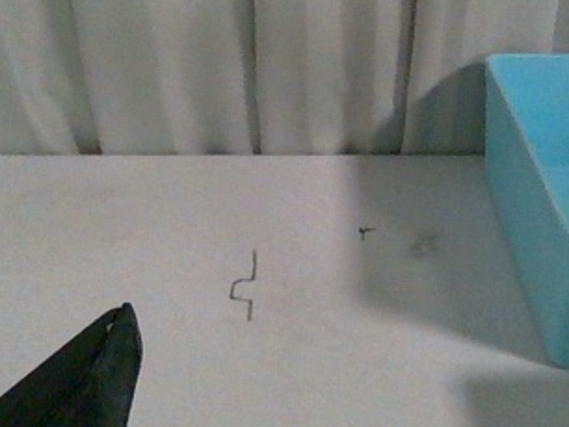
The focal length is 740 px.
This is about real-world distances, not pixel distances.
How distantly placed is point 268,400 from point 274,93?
10.44 inches

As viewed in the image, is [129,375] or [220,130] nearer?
[129,375]

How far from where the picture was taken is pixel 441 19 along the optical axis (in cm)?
54.1

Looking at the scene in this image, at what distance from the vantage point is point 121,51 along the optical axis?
582 mm

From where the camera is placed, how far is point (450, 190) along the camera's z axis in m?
0.585

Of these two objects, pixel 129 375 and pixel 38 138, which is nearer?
pixel 129 375

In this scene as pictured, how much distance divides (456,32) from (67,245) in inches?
12.89

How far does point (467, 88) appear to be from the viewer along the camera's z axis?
58.3 cm

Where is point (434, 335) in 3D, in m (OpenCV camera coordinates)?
(0.094, 0.076, 0.462)

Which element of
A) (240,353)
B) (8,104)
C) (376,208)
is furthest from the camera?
(8,104)

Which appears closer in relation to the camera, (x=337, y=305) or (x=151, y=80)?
(x=337, y=305)

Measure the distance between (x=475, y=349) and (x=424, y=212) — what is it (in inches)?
5.59

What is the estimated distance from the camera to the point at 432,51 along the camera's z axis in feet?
1.841

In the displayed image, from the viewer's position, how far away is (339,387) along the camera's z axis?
434mm

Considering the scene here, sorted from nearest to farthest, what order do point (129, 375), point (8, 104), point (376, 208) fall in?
point (129, 375) → point (376, 208) → point (8, 104)

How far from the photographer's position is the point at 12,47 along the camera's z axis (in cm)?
58.1

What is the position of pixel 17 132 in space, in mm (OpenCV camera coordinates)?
(-221, -69, 640)

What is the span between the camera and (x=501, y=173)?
1.735 ft

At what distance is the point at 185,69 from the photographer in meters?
0.594

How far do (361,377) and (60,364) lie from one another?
0.366m

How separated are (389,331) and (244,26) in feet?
0.853

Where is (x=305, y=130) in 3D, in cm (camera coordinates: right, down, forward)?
(1.9, -7.0, 62.6)

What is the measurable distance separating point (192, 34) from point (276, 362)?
0.869 ft
